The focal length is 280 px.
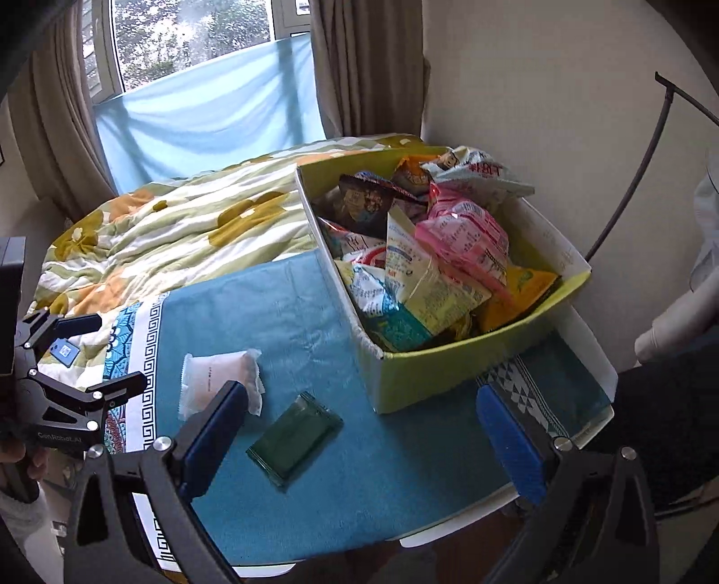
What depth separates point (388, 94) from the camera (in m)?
1.08

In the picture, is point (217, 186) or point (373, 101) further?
point (373, 101)

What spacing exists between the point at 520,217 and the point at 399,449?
0.29 m

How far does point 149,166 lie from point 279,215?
1.05 metres

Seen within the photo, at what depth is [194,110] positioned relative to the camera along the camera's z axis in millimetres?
916

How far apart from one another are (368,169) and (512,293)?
0.837 feet

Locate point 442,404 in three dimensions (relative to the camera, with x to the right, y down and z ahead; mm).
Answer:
(84, 100, 260)

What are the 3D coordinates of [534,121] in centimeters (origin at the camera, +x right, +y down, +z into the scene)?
(54.8, -58.0, 58.9)

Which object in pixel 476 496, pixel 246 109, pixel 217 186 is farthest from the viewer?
pixel 246 109

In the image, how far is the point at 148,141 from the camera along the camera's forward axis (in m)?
0.90

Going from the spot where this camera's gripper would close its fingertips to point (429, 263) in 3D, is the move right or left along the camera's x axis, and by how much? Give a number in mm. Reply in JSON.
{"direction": "right", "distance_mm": 51}

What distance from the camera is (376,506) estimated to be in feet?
0.70

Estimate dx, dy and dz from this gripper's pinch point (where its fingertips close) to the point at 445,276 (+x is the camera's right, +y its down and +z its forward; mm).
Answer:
(64, -59, 72)

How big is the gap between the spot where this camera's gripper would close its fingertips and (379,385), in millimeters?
63

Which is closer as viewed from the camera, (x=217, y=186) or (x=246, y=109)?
(x=217, y=186)

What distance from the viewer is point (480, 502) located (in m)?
0.20

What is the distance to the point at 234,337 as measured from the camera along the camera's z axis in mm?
325

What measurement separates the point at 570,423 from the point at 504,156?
3.051 feet

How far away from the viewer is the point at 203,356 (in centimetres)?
31.3

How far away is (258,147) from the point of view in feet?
3.95

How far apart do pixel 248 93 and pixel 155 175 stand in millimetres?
646

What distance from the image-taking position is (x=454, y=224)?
201mm

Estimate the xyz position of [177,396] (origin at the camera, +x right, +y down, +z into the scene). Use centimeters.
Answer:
(-22.9, 11.3, 28.0)

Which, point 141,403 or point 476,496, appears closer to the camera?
point 476,496

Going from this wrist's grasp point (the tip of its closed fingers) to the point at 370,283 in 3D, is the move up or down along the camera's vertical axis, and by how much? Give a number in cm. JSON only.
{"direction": "up", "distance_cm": 5.4}

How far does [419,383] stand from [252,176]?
967 mm

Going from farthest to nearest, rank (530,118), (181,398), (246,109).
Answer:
1. (246,109)
2. (530,118)
3. (181,398)
